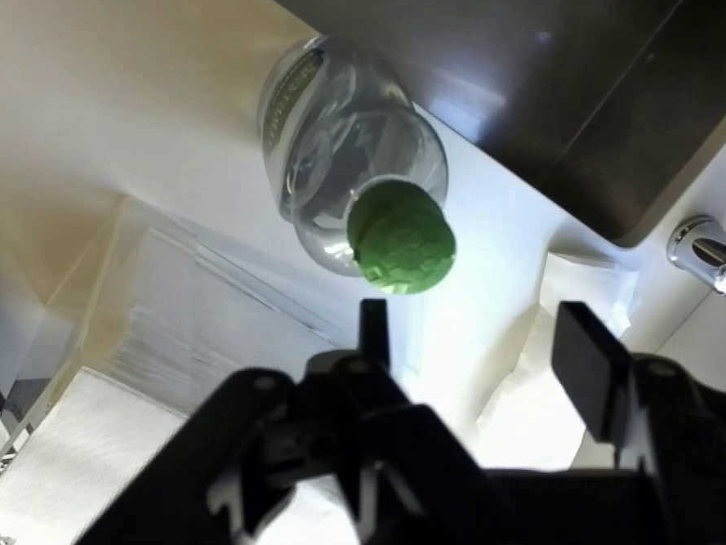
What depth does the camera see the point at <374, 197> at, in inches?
7.2 inches

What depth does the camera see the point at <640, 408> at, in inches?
4.3 inches

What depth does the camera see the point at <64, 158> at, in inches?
14.0 inches

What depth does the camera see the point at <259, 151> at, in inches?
14.9 inches

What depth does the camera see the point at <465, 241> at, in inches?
17.4 inches

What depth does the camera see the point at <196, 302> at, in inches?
13.2 inches

